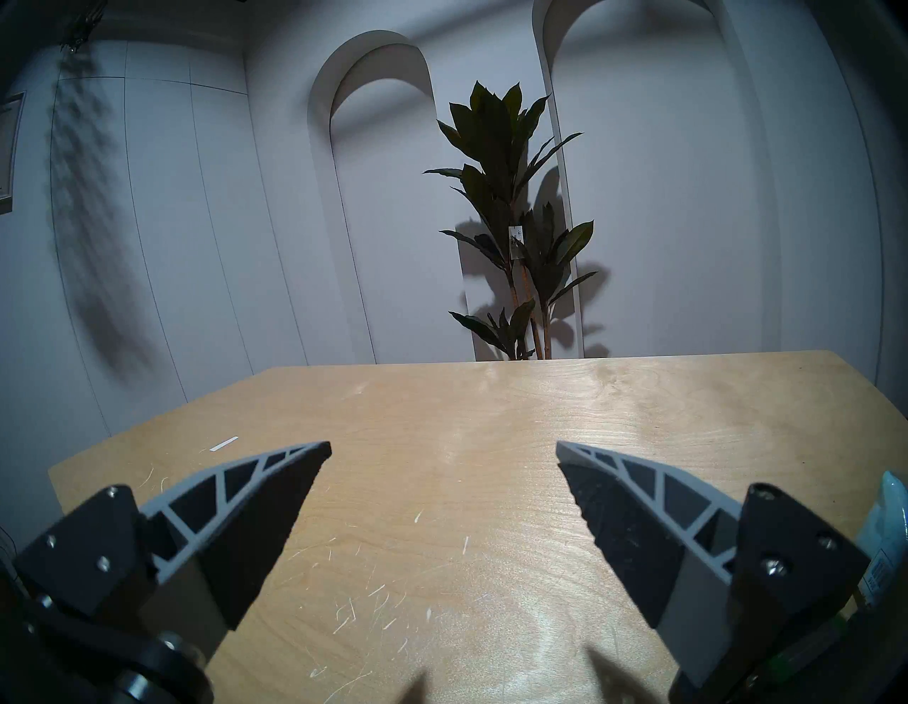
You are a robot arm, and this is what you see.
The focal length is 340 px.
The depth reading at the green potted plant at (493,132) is 1.12 m.
